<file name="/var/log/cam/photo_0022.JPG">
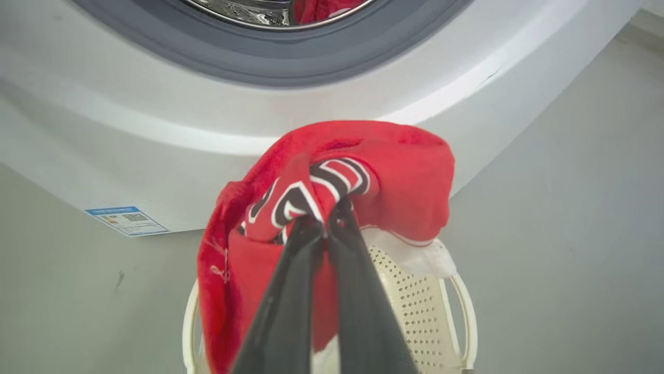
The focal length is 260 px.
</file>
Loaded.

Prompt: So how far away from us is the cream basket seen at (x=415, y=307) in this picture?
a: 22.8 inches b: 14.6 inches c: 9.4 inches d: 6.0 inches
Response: b: 14.6 inches

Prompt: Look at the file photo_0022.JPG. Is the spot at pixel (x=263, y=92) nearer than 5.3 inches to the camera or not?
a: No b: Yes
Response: a: No

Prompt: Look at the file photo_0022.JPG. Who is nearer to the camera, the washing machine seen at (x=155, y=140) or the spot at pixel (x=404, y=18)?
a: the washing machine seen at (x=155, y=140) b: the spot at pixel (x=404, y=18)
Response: b: the spot at pixel (x=404, y=18)

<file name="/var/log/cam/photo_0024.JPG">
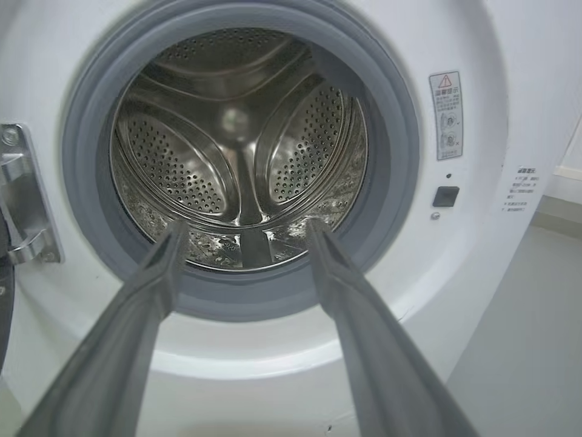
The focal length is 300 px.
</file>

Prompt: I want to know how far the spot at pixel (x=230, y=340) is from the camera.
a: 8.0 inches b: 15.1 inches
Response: b: 15.1 inches

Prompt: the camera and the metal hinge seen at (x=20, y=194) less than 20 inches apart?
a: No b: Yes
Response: b: Yes

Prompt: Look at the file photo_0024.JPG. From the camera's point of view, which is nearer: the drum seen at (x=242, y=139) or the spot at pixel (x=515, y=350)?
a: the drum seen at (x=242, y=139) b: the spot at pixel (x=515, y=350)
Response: a: the drum seen at (x=242, y=139)

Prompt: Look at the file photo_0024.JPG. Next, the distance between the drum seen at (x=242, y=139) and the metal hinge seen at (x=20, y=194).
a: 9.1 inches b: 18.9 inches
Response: b: 18.9 inches

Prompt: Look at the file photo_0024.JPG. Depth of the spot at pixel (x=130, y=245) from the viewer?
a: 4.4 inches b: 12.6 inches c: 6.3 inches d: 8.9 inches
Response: b: 12.6 inches

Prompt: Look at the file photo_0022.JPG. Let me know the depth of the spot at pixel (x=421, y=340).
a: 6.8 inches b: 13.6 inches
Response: b: 13.6 inches

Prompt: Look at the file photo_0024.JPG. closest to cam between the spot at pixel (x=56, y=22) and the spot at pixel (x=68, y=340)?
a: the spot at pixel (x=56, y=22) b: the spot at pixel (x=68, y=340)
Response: a: the spot at pixel (x=56, y=22)

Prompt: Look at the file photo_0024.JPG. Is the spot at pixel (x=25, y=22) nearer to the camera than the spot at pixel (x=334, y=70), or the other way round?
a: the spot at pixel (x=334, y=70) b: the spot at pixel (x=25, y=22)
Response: b: the spot at pixel (x=25, y=22)

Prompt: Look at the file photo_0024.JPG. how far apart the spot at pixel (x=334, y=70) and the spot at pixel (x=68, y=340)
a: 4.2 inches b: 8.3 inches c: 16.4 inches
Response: c: 16.4 inches

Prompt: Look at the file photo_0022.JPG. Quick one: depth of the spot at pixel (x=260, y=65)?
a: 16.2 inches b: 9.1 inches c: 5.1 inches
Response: b: 9.1 inches

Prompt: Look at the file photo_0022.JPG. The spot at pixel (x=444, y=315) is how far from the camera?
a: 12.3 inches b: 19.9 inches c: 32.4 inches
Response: a: 12.3 inches

